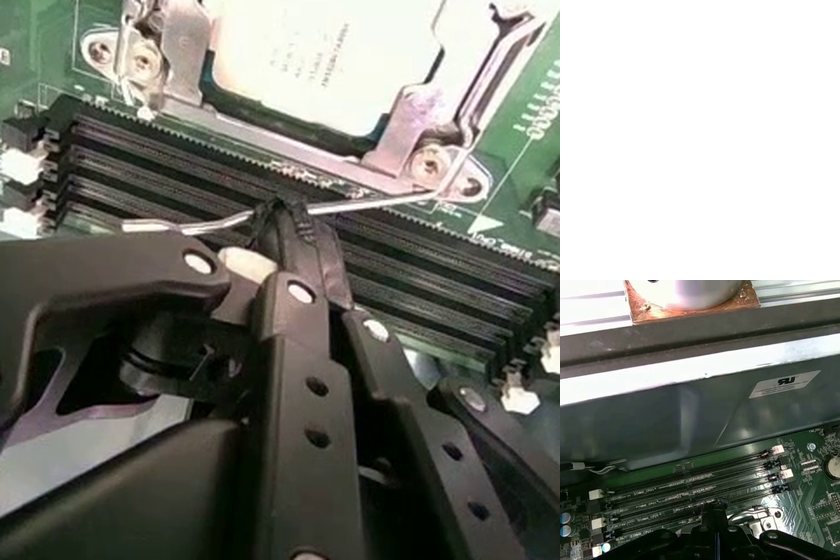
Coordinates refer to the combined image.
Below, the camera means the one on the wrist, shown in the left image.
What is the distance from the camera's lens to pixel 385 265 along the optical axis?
0.19 metres

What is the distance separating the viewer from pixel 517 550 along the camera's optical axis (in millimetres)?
85

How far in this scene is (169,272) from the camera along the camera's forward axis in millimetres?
110

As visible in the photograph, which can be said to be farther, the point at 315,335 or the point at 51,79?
the point at 51,79

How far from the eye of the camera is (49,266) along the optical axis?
0.10 meters

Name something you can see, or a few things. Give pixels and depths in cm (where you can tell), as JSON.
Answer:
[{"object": "thin socket lever wire", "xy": [413, 199]}, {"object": "motherboard socket", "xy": [480, 9], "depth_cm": 13.5}, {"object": "cpu", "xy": [324, 16], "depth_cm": 14.0}]

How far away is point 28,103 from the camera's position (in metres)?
0.18

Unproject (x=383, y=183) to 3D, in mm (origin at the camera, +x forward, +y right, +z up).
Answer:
(173, 26, 24)

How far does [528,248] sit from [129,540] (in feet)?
0.47

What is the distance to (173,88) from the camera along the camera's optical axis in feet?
0.52

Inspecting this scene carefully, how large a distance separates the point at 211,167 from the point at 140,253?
71 millimetres

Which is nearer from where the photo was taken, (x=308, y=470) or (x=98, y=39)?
(x=308, y=470)

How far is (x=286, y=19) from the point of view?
0.14 metres

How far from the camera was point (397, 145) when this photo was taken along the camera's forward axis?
0.519 feet

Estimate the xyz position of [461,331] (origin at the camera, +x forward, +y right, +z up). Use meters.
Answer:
(0.202, 0.052, -0.015)

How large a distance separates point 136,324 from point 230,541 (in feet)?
0.15

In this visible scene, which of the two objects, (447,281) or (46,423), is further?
(447,281)

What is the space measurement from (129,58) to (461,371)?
0.438 feet
